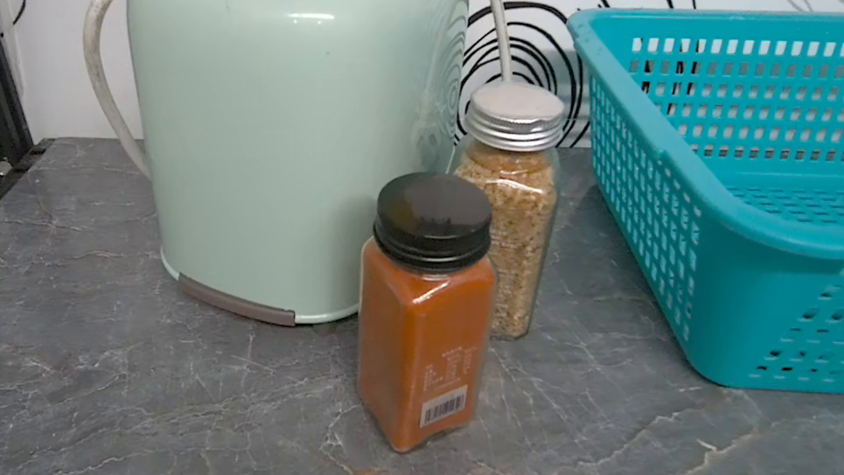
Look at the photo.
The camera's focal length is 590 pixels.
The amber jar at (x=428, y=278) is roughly 4.9 centimeters across.
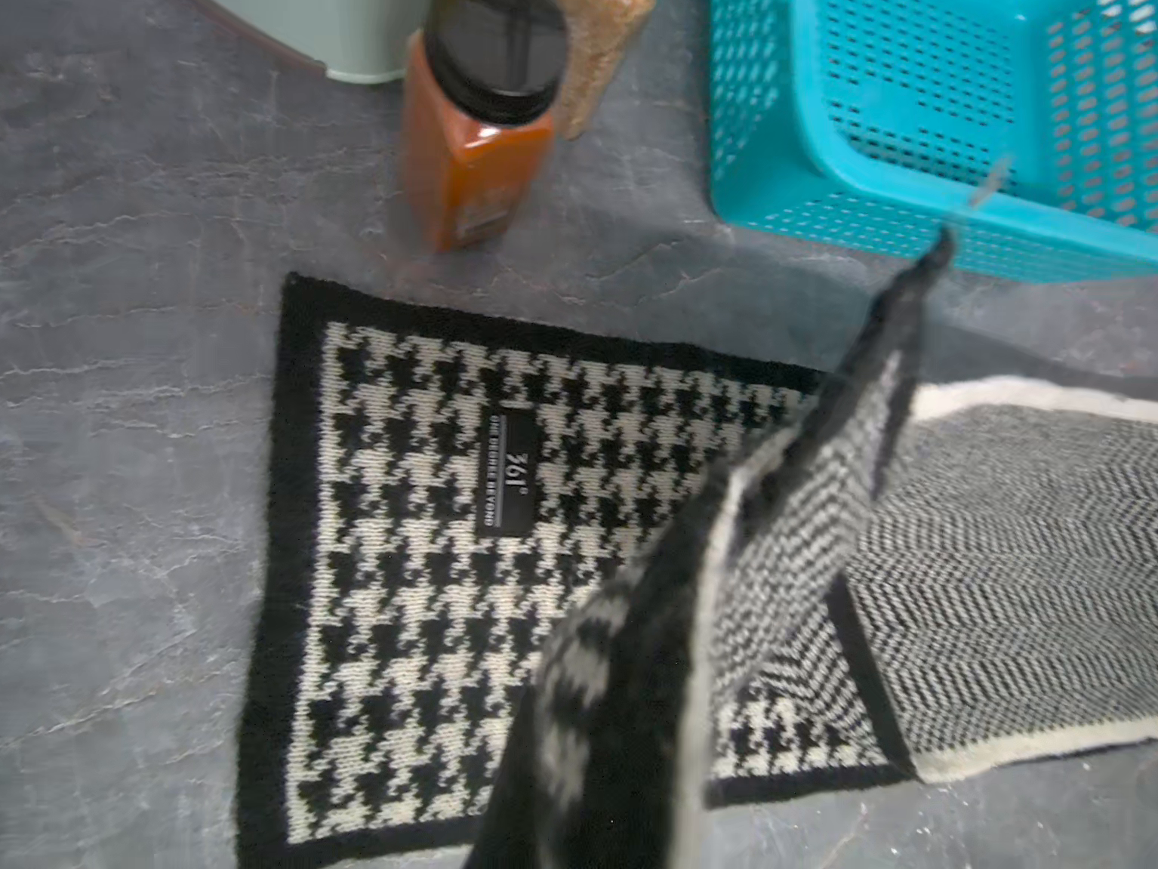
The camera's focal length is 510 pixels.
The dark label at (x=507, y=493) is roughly 2.7 centimeters across.
